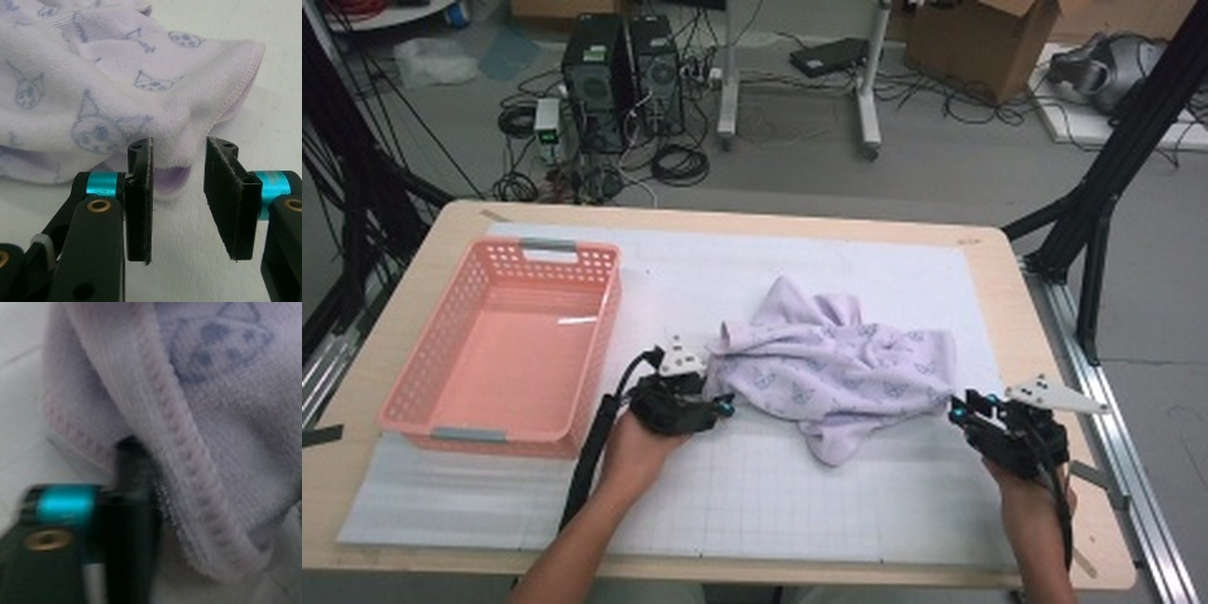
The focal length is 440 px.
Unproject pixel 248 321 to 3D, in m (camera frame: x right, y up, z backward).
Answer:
(0.019, 0.026, -0.084)

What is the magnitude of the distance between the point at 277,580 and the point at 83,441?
0.058 metres

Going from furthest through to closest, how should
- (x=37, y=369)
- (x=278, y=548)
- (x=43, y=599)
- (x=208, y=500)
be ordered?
(x=37, y=369) > (x=278, y=548) > (x=208, y=500) > (x=43, y=599)

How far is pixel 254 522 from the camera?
8.4 centimetres

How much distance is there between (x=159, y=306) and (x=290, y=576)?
0.071 m

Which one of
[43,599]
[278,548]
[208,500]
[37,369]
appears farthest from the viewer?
[37,369]

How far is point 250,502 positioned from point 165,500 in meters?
0.017

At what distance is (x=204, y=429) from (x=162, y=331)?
0.069 feet

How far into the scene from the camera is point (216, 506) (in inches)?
3.12

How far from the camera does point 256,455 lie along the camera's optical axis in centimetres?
8.4

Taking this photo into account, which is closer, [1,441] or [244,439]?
[244,439]

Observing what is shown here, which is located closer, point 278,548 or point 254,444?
point 254,444

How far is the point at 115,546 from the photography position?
7.4cm

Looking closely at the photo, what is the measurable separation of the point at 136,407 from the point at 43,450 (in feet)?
0.167

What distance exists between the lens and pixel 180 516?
0.269ft

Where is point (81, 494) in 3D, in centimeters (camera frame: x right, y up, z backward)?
(-1.2, -0.7, -8.1)

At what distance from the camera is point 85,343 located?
0.085m

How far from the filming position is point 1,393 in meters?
0.135

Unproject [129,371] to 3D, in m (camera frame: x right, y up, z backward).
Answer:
(-0.004, 0.015, -0.081)

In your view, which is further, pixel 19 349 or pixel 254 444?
pixel 19 349

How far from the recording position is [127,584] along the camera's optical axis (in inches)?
2.93

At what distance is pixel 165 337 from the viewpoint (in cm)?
8.5
